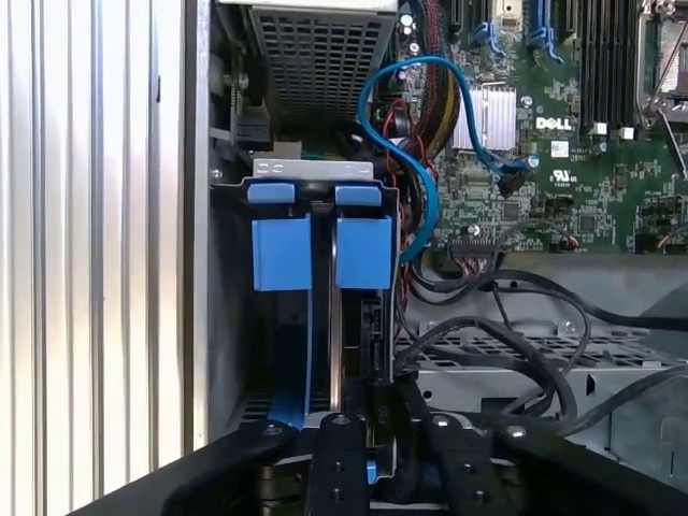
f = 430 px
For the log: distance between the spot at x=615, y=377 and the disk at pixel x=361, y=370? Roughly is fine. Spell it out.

one hundred fifty-one millimetres

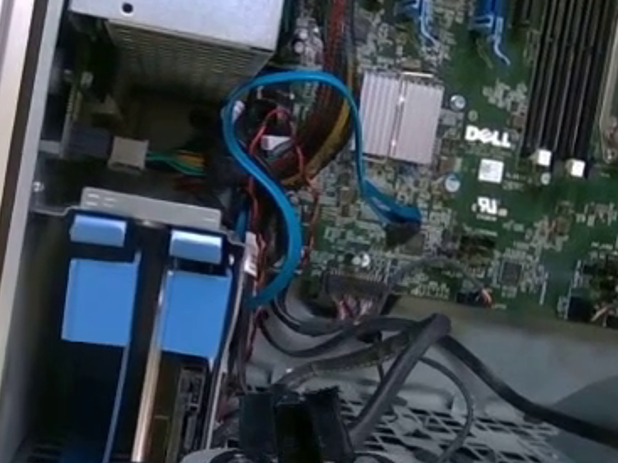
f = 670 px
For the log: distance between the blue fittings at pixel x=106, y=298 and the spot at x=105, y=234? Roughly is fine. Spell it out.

twenty millimetres

